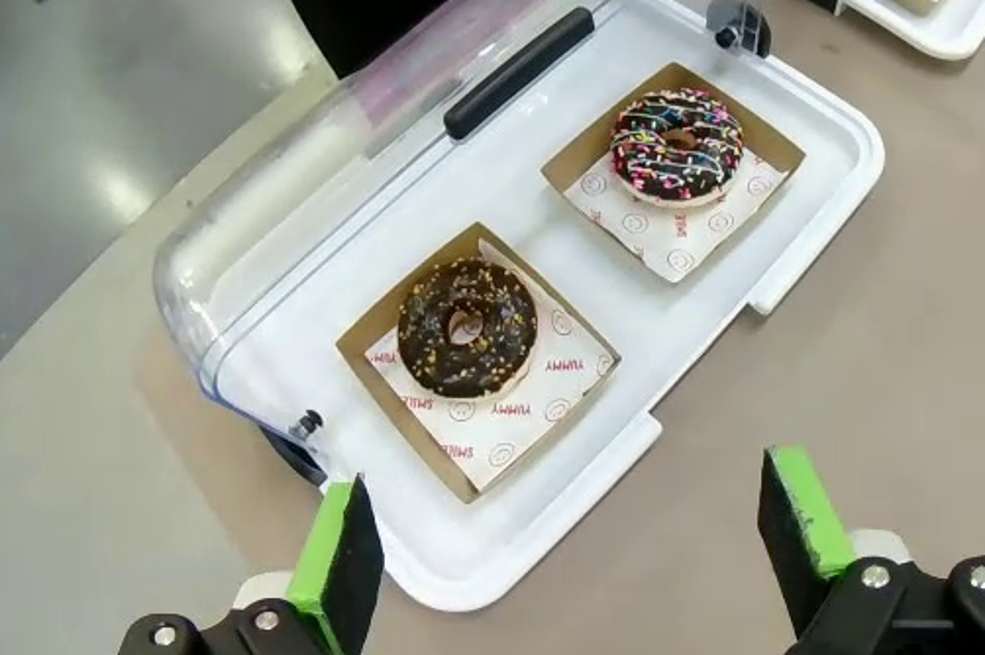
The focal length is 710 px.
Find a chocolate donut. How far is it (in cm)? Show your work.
Location: (466, 291)
Opposite edges: (467, 259), (467, 397)
Span in pixels = 397 - 259 = 138 px
Physical span ≈ 9.2 cm
Distance = focal length · physical span / span in pixels = 710 · 9.2 / 138 = 47.3 cm
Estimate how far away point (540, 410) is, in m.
0.443
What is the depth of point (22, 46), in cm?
214.2
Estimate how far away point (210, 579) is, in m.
1.256
